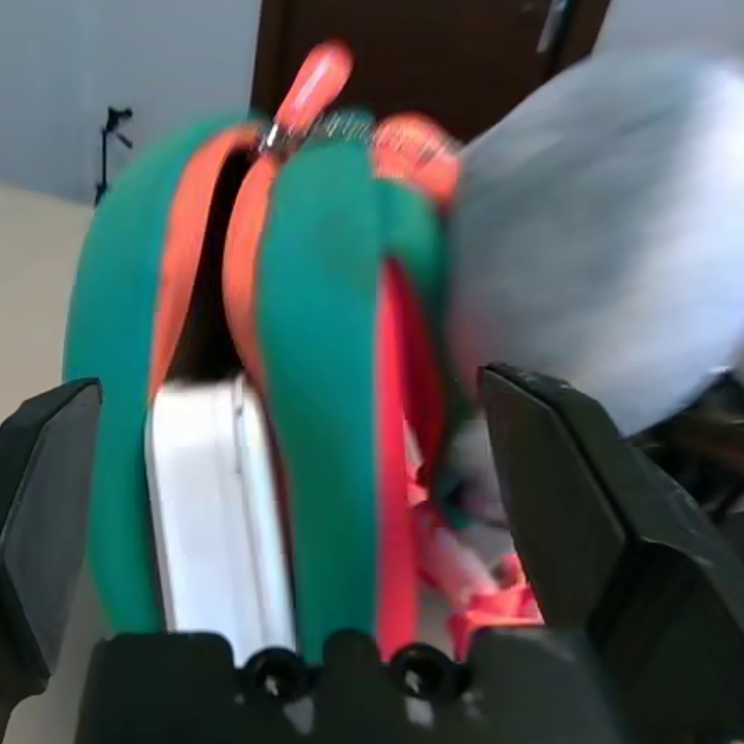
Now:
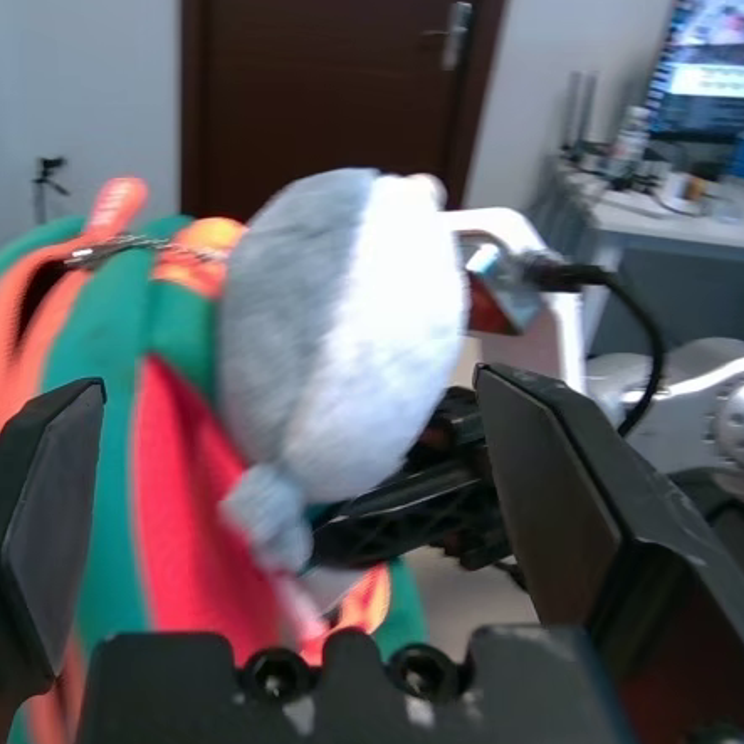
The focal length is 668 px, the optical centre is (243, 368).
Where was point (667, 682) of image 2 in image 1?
on the gripper
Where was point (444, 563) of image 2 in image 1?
hidden
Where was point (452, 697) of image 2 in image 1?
on the gripper
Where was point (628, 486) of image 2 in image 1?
on the gripper
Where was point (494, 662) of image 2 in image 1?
on the gripper
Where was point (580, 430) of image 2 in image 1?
on the gripper
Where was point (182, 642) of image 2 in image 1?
on the gripper
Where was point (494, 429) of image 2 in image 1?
on the gripper
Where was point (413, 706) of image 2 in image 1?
on the gripper
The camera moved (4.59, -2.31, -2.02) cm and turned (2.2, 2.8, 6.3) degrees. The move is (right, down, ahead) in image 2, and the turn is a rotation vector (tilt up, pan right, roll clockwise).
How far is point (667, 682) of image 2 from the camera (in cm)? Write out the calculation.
In image 1: it moves with the camera, so can't triangulate
Estimated depth ≈ 7.3 cm
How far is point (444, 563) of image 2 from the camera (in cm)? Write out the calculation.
In image 1: hidden, so can't triangulate
Estimated depth ≈ 44.8 cm
